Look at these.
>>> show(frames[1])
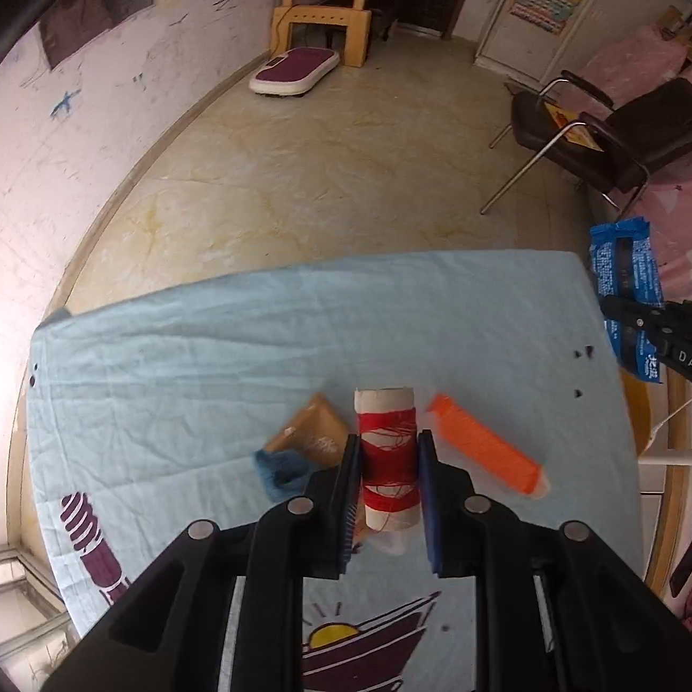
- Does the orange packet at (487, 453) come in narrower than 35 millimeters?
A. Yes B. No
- A
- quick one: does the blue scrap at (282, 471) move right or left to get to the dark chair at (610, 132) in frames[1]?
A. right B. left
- A
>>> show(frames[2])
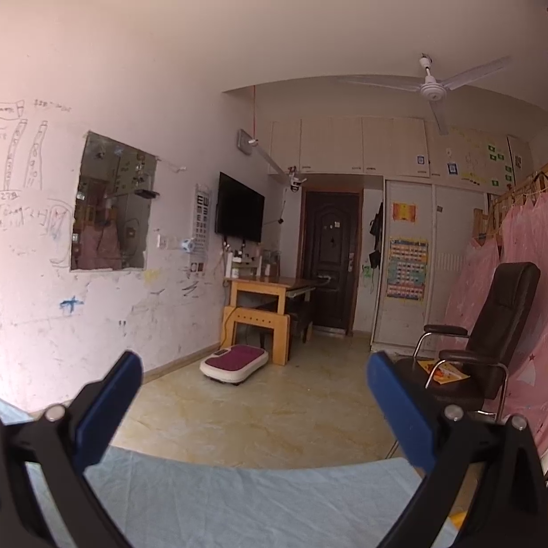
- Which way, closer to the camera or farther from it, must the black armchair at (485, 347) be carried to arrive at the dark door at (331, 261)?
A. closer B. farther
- B
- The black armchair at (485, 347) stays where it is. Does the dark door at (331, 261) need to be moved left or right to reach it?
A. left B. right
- B
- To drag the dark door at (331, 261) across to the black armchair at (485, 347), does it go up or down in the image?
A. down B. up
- A
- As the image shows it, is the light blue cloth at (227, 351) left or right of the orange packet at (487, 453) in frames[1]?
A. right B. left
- B
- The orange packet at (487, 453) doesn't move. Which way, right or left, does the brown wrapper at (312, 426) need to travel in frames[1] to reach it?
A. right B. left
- A
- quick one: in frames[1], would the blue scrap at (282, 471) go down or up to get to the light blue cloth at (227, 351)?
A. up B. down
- A
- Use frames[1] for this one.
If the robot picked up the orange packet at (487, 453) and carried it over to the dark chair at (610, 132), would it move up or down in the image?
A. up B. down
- A
